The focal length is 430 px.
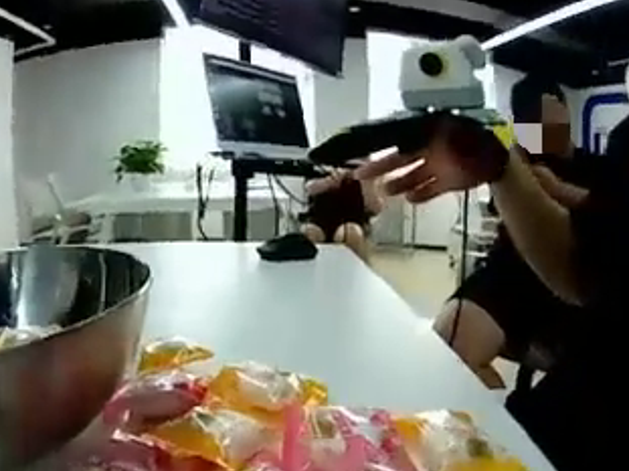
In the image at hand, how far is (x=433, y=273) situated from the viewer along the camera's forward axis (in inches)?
160.74

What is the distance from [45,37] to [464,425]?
5076mm

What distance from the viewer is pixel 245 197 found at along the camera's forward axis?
1081 mm

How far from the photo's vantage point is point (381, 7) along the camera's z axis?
13.936ft

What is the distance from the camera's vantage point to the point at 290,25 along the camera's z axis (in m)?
0.972

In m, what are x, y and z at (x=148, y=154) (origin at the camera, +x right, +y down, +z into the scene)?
(-1.063, -0.566, 2.642)

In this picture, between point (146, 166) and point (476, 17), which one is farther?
point (476, 17)

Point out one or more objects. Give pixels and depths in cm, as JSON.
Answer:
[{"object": "wall screens", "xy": [253, 108], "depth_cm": 98.5}, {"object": "marshmallows", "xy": [294, 451], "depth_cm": 17.6}]

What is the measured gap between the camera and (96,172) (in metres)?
4.261

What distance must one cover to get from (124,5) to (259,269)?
4.331 metres

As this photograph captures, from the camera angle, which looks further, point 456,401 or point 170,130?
point 170,130

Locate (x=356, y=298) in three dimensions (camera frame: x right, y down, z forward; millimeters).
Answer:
(47, 67, 466)

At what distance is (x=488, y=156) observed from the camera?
15.42 inches

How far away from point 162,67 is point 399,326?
4.676m

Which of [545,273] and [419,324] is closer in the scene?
[419,324]

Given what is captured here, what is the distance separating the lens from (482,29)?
4293 mm

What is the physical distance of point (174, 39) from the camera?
4267 millimetres

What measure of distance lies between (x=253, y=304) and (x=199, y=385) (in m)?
0.201
